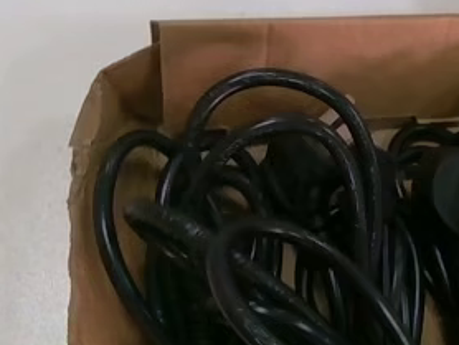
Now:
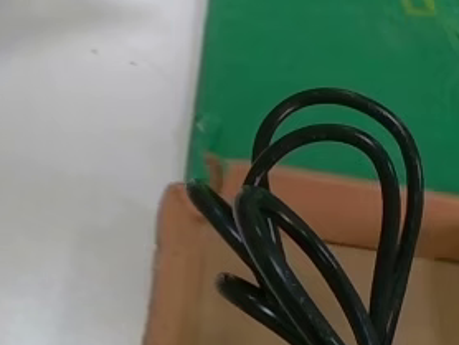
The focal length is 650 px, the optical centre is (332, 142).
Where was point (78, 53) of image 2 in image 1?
out of view
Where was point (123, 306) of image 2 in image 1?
out of view
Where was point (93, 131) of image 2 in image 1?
out of view
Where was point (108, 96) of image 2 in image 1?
out of view
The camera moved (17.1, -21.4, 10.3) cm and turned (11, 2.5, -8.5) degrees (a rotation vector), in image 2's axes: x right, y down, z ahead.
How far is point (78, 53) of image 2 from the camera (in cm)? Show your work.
Same point in image 1: out of view, so can't triangulate
Depth ~ 43.2 cm
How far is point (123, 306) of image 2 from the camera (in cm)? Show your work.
Same point in image 1: out of view, so can't triangulate
Depth ~ 34.8 cm
